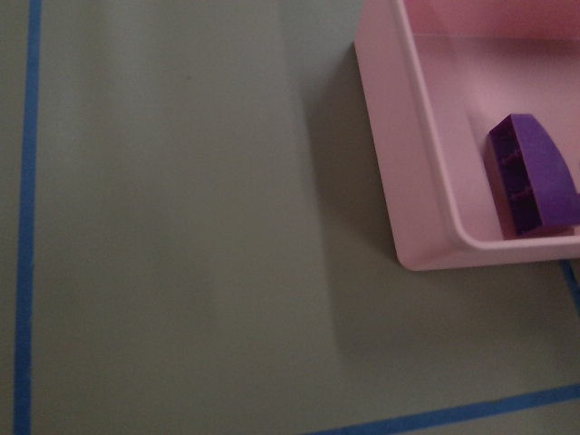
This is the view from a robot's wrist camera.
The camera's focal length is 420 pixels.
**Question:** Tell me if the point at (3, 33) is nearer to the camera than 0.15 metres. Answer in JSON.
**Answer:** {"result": false}

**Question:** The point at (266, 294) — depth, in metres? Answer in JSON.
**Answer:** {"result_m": 0.296}

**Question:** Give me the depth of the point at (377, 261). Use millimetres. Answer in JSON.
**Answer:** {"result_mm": 314}

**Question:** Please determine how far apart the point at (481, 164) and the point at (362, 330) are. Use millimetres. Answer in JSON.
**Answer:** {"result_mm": 172}

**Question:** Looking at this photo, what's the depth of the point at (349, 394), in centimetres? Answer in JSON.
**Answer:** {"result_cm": 28.2}

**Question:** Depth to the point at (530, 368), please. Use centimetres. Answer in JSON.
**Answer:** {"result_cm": 30.3}

